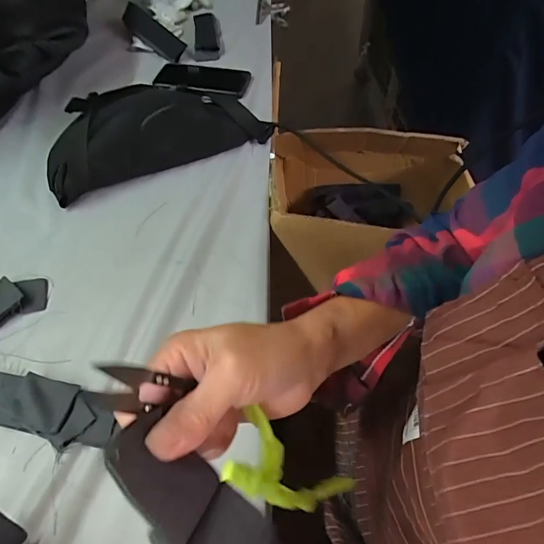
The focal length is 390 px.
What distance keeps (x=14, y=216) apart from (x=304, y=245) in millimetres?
386

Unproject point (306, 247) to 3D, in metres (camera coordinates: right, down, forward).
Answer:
(0.046, -0.033, 0.521)

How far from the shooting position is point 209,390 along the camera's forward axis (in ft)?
0.63

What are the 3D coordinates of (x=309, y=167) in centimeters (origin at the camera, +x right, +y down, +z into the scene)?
(9.4, -26.4, 98.4)

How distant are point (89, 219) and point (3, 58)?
26.3 centimetres

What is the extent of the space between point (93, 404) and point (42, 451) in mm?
54

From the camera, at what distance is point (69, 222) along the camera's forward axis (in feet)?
1.64

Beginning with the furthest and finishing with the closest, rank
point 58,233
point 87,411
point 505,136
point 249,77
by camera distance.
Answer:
point 505,136
point 249,77
point 58,233
point 87,411

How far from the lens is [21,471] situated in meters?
0.34

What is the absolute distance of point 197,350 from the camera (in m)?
0.21

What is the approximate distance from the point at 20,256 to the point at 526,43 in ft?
3.26

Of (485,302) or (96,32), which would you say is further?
(96,32)

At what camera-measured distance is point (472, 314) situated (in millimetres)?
248

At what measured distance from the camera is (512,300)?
0.727 feet

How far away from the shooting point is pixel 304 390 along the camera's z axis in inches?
9.38

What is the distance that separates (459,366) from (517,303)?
0.06 m

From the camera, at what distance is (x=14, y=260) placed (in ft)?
1.54

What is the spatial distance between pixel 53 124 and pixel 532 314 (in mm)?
694

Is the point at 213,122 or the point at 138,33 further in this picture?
the point at 138,33

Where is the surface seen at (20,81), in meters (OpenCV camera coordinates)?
(-0.366, -0.277, 0.566)

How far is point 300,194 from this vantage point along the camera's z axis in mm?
1083

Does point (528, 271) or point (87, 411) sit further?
point (87, 411)

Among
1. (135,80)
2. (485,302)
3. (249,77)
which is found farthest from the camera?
(135,80)
